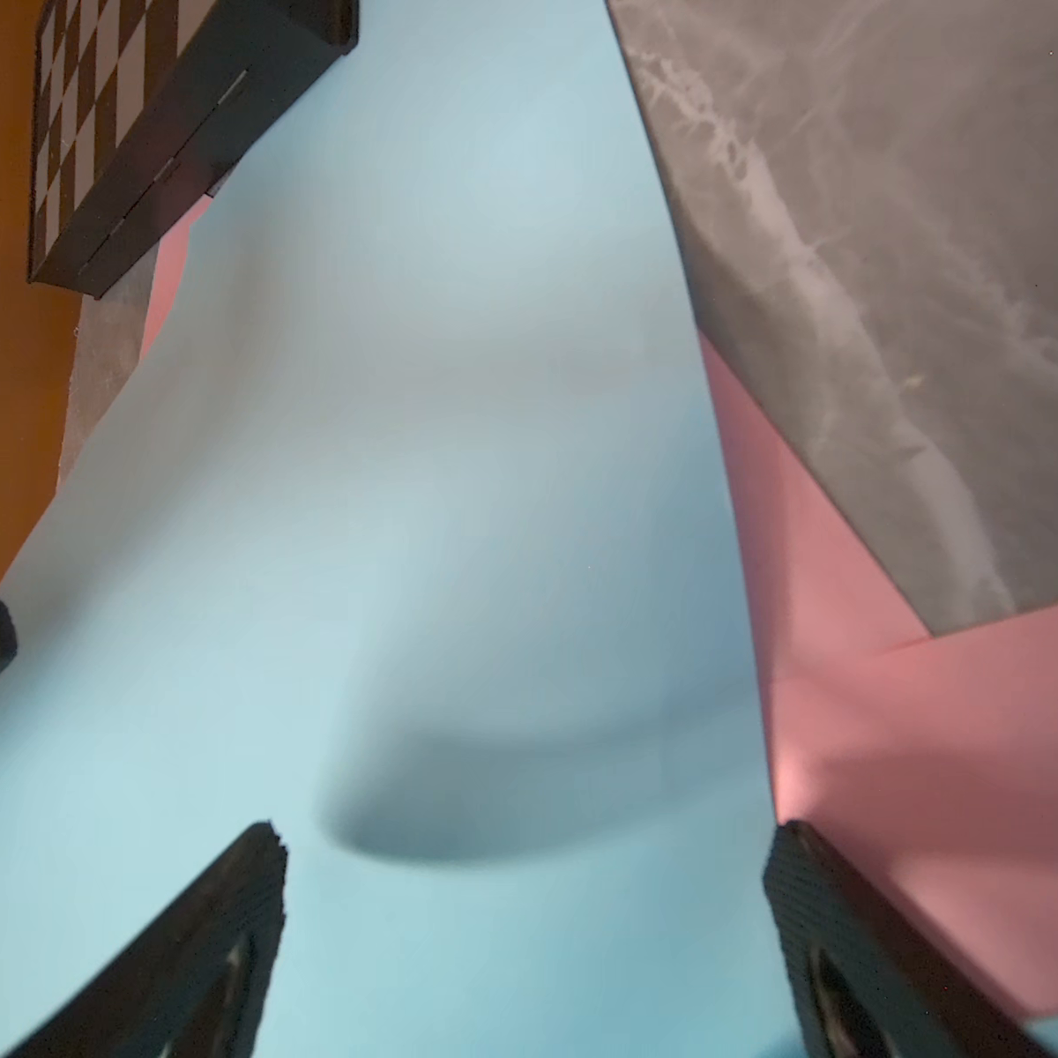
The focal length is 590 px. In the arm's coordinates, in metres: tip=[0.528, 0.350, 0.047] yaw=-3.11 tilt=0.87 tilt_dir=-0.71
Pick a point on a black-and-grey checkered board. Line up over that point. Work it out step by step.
Black-and-grey checkered board: at (114, 46)
Going straight down, the gripper lands at: (619, 807)
Error right in the picture ≈ -0.231 m
Error up in the picture ≈ 0.251 m
Picture right, in the arm's axes = (cos(yaw), sin(yaw)) = (cos(-3.11), sin(-3.11)) = (-1.000, -0.032)
Picture up, in the arm's axes = (-sin(yaw), cos(yaw)) = (0.032, -1.000)
Move = error right * picture right + error up * picture up = -0.231 * (-1.000, -0.032) + 0.251 * (0.032, -1.000) = (0.239, -0.244) m
Goal = tip + move = (0.528, 0.350) + (0.239, -0.244) = (0.767, 0.106) m
Distance to move = sqrt(0.239^2 + (-0.244)^2) = 0.342 m
Lined up to begin with (within 0.02 m)? 0.342 >= 0.02, so no
